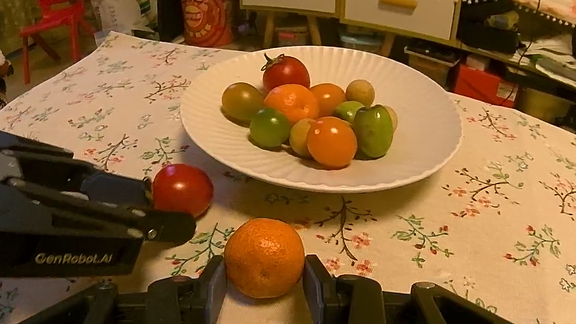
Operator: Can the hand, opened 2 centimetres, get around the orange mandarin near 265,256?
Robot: Nope.
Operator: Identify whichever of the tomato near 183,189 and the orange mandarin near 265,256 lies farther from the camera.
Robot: The tomato is further away.
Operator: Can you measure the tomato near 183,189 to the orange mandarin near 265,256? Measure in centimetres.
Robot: The distance is about 7.9 centimetres.
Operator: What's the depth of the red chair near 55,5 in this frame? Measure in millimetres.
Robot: Estimated at 1357 millimetres.
